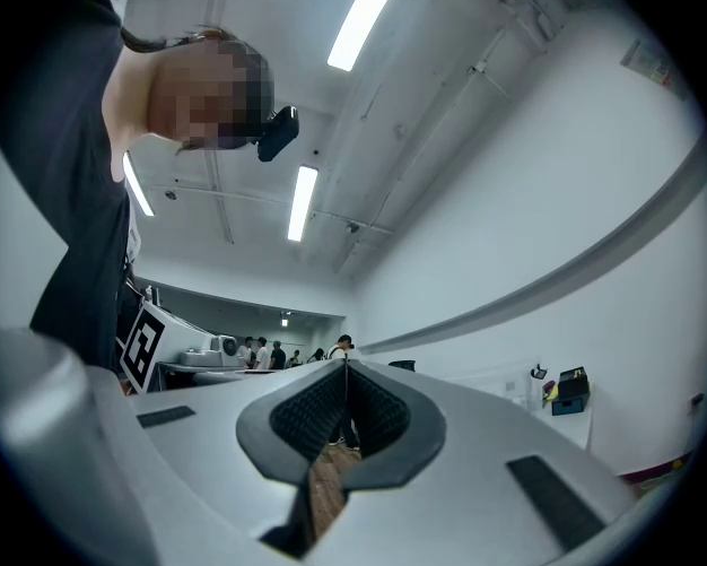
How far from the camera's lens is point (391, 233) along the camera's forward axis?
8.435 ft

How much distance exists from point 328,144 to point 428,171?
4.148ft

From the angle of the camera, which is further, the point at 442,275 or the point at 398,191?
the point at 398,191

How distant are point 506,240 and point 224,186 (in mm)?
3554

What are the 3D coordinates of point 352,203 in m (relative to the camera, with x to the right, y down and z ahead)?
(-0.005, -1.199, 2.443)

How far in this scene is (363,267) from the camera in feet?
11.625

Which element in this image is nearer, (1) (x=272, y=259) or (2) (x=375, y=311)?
(2) (x=375, y=311)

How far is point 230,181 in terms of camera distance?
2.008m

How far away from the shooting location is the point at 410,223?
222.8 centimetres

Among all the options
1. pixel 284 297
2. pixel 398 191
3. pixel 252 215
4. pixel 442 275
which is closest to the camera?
pixel 442 275

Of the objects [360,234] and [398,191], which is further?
[360,234]

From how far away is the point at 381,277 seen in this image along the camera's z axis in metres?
2.790

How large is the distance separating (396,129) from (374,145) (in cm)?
32.1

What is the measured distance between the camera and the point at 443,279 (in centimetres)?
159.9

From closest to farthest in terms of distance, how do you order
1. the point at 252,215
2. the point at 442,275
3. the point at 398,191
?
the point at 442,275
the point at 398,191
the point at 252,215

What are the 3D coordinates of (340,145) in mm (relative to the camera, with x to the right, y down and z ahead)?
(-139, -1570, 1620)

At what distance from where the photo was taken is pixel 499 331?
110.2 centimetres

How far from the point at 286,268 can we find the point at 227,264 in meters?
1.236

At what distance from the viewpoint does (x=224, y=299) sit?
287.4 cm

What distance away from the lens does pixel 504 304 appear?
3.644ft

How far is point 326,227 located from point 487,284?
8.087 feet

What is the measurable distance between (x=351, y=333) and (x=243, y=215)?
3.056 metres

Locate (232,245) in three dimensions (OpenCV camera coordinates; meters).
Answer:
(-2.608, -0.792, 3.155)
